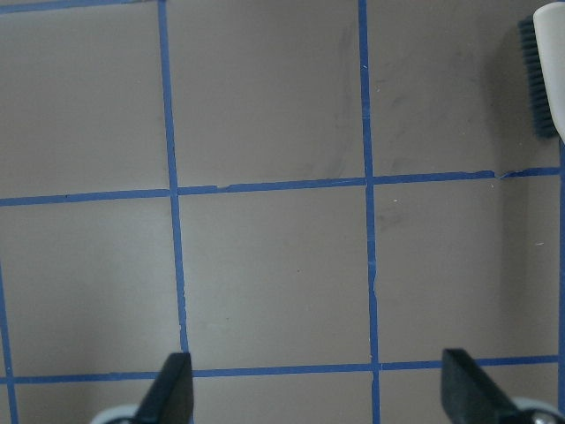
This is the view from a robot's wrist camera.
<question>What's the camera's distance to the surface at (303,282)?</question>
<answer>about 519 millimeters</answer>
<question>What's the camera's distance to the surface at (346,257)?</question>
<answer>about 515 millimeters</answer>
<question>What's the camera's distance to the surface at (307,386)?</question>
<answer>about 529 millimeters</answer>
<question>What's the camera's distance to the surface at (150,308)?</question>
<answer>about 528 millimeters</answer>
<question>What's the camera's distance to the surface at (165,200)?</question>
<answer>about 516 millimeters</answer>
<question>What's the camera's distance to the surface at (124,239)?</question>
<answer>about 522 millimeters</answer>
